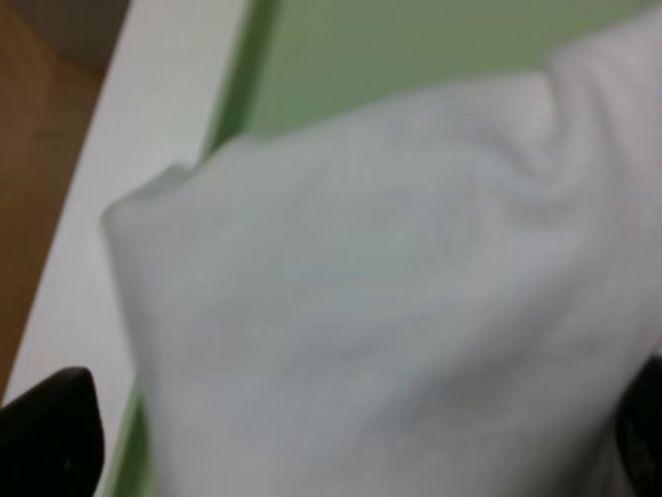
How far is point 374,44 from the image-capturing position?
0.672 feet

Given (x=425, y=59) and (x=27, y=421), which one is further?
(x=425, y=59)

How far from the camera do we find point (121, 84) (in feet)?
0.660

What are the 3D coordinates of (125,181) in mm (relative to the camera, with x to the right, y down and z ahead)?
(-65, -22, 196)

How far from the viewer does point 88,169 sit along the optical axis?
0.642ft

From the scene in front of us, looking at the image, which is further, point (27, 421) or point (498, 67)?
point (498, 67)

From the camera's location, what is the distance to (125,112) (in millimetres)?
200

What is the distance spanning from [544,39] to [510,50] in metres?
0.012

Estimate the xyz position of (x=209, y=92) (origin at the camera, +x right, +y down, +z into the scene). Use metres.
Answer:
(-0.041, -0.051, 0.202)

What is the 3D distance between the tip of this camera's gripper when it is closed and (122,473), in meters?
0.093

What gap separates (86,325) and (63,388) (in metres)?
0.083

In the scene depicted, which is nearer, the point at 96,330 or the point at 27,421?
the point at 27,421

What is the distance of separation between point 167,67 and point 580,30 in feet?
0.443

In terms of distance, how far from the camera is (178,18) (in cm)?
20.6

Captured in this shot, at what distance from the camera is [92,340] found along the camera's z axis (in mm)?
187

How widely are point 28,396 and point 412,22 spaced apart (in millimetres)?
160

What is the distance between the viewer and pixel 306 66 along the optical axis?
20.3cm

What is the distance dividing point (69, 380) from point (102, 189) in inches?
3.74

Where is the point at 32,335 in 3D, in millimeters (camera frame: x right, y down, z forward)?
(-89, 24, 186)

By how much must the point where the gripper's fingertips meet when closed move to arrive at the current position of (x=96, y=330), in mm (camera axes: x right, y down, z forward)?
(-74, -7, 63)

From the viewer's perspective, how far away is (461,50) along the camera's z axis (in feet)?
0.675

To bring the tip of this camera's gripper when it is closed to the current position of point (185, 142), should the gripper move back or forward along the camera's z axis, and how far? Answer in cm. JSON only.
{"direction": "forward", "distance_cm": 7.5}

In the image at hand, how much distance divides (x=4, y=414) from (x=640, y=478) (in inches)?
4.39

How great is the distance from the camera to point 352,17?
20.6 centimetres

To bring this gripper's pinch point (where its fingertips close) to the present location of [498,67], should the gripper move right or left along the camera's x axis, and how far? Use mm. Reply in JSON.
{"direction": "right", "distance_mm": 49}
